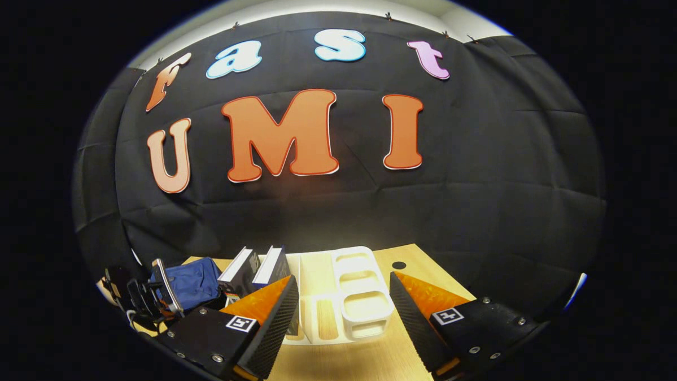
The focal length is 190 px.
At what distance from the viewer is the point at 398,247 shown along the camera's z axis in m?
0.702

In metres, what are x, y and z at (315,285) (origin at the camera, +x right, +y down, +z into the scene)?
(-0.061, 0.290, 0.428)

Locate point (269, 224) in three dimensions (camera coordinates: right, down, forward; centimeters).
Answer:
(-23.7, 13.1, 58.2)

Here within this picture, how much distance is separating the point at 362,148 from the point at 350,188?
14.9 centimetres

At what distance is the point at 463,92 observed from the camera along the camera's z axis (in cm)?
55.1

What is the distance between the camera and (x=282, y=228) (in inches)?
23.31

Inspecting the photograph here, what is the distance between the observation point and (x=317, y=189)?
0.567 meters

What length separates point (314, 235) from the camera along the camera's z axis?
620 mm

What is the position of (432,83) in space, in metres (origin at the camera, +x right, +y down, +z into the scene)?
(0.376, -0.492, 0.537)

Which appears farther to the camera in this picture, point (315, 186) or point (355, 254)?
point (315, 186)

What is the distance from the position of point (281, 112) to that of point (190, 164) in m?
0.370

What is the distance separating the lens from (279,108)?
47.2cm

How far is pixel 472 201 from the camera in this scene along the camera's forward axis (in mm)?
643

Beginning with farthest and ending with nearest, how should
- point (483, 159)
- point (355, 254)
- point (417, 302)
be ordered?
point (483, 159)
point (355, 254)
point (417, 302)

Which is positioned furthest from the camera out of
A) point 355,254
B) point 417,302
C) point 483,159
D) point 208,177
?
point 483,159

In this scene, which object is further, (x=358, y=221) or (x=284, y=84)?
(x=358, y=221)

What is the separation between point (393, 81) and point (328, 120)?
298 mm

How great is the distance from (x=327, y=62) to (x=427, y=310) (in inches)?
27.22

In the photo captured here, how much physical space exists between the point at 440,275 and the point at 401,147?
0.510 metres

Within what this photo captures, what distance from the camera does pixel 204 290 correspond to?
331mm

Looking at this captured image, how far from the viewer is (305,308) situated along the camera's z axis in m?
0.382

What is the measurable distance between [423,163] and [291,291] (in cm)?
63.6

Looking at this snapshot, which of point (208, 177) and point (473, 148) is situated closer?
point (208, 177)
